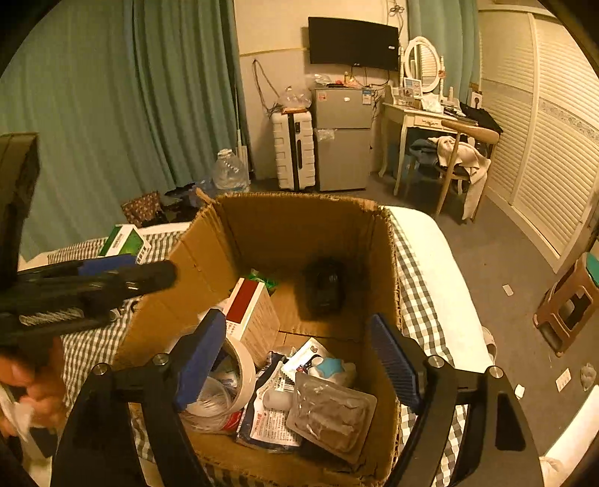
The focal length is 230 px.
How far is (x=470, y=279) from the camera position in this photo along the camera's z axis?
1009mm

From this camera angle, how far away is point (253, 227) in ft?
1.034

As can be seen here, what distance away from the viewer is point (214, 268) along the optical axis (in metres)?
0.306

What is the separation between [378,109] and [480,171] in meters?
0.972

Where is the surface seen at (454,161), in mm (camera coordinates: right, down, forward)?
(880, -474, 1046)

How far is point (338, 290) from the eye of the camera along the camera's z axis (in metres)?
0.307

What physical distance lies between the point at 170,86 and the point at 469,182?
7.827 ft

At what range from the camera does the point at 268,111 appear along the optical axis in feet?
5.485

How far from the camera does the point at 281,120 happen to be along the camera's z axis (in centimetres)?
136.8

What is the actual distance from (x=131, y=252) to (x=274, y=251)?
12.19 inches

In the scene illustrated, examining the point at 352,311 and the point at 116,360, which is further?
the point at 352,311

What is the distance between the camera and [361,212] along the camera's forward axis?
26.3 cm

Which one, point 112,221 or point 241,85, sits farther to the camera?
point 241,85

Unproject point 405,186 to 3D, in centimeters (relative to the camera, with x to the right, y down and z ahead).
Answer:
(82.7, -44.6, 164.7)

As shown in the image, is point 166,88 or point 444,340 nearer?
point 444,340

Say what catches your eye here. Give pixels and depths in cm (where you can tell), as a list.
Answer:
- clear blister pack [330,412]
- stool [569,311]
- red-and-white carton [250,315]: 21.4 cm
- chair [474,131]: 88.3 cm
- tape roll [242,365]: 16.7 cm
- open cardboard box [209,240]: 29.1 cm

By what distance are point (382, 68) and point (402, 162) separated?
814 millimetres

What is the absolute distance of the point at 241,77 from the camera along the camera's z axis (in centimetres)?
146.1
